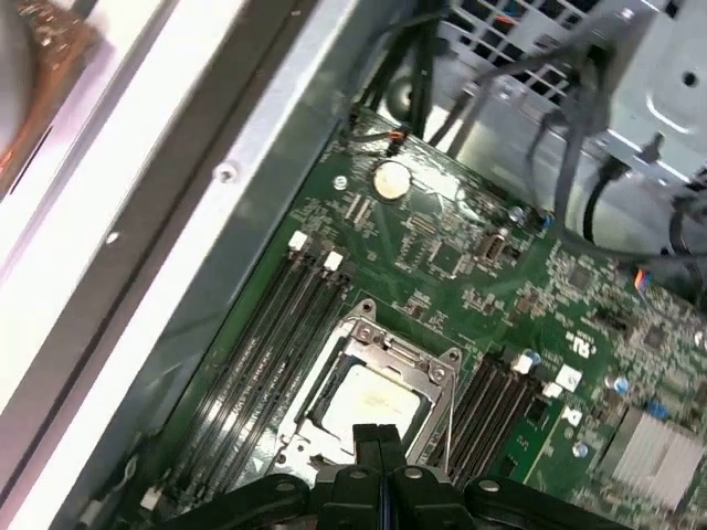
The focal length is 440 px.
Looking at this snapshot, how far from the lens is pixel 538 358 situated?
0.240 metres

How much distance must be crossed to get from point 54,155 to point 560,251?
11.63 inches

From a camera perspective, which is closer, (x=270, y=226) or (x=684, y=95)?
(x=684, y=95)

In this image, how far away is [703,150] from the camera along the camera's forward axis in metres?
0.170

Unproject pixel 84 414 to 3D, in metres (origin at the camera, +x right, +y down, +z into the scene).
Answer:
(-0.052, 0.028, 0.085)

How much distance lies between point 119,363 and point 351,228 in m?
0.167

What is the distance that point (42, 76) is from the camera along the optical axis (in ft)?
0.783

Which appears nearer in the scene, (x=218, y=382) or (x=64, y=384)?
(x=64, y=384)

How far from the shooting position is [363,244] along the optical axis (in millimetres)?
241

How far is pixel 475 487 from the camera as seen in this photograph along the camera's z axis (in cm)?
10.8

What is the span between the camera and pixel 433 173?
0.804 feet

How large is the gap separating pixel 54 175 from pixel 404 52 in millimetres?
215

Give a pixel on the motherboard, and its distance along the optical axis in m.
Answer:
(443, 243), 0.245 m

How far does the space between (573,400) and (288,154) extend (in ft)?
0.689

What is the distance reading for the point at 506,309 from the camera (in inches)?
9.75

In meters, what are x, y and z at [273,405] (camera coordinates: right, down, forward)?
(-0.042, 0.073, 0.234)

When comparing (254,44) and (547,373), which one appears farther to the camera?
(547,373)

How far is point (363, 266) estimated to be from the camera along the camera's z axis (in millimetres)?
241
